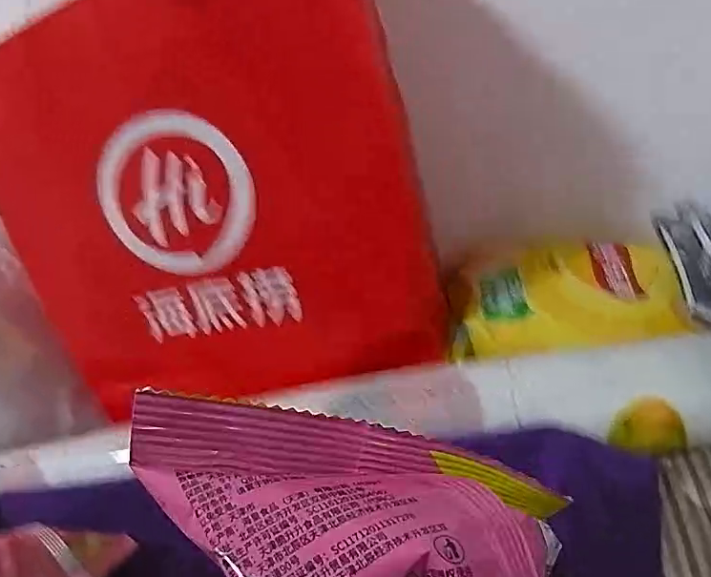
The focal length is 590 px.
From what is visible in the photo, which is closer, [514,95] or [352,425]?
[352,425]

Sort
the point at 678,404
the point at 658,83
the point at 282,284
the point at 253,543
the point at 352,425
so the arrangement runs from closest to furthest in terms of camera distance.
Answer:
the point at 253,543
the point at 352,425
the point at 678,404
the point at 282,284
the point at 658,83

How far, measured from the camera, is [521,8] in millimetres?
317

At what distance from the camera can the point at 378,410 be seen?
0.871 ft

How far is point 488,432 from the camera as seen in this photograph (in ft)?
0.804

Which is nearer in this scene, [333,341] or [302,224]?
[302,224]

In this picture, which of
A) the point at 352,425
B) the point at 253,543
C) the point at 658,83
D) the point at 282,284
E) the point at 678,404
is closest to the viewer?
the point at 253,543

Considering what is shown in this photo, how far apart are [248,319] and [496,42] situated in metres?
0.218

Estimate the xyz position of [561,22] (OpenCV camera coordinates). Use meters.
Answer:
(0.116, -0.168, 0.317)

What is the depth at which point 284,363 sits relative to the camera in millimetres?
314

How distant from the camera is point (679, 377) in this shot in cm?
24.4

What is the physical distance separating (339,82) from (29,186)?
6.88 inches

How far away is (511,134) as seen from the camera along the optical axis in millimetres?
357

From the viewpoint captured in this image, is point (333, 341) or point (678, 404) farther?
point (333, 341)

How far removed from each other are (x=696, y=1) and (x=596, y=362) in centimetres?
24.4

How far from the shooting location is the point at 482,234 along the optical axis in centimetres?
39.0

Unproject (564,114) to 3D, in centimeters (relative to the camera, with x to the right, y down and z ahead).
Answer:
(12.6, -11.5, 34.5)

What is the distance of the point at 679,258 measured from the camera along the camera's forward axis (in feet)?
1.065

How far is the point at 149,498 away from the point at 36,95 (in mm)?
216

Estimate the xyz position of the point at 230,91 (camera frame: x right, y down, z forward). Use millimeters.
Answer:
(-55, -90, 250)

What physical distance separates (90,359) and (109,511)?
103 millimetres

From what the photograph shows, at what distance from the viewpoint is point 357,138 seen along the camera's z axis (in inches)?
9.92

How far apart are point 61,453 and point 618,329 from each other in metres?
0.318
